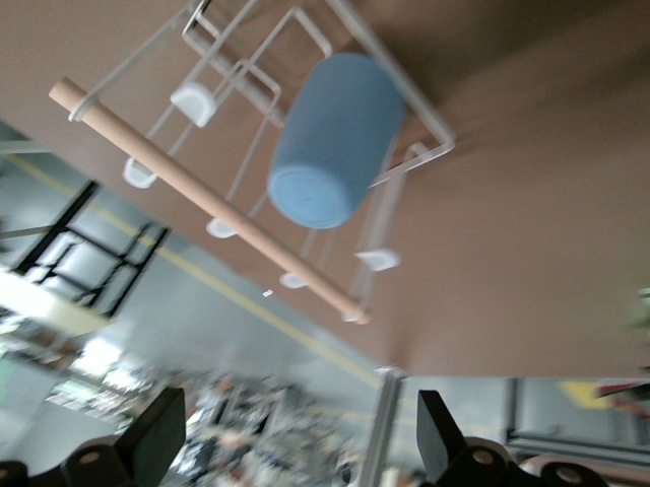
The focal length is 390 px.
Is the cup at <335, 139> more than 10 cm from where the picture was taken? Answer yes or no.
yes

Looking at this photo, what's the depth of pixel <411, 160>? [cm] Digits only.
38.6

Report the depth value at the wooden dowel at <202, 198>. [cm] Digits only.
24.8

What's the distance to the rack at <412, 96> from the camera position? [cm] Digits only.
33.2

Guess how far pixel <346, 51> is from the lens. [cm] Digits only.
31.7

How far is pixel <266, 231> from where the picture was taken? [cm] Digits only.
27.4

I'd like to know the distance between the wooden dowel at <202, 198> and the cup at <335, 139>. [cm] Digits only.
9.1

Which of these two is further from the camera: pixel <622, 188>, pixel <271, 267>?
pixel <271, 267>

